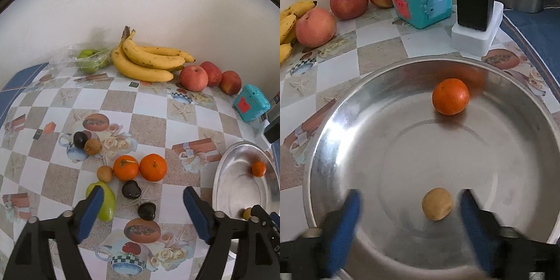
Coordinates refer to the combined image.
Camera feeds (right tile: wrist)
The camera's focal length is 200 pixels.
Estimate the small tan round fruit near column 437, row 203's real width, not how big it looks in the image. Reply in plain English. I'd put it at 2.5 cm.
Who's farther from the camera here, the small tan round fruit near column 437, row 203 or the orange tangerine near column 450, row 96? Reply in plain English. It's the orange tangerine.
So how far away from us is the steel bowl near column 525, row 145 in this picture? Reply in plain English. 17.0 cm, roughly.
Distance between the orange tangerine near column 450, row 96 and the small tan round fruit near column 437, row 203 please
Reply in plain English. Roughly 9.4 cm in a straight line.
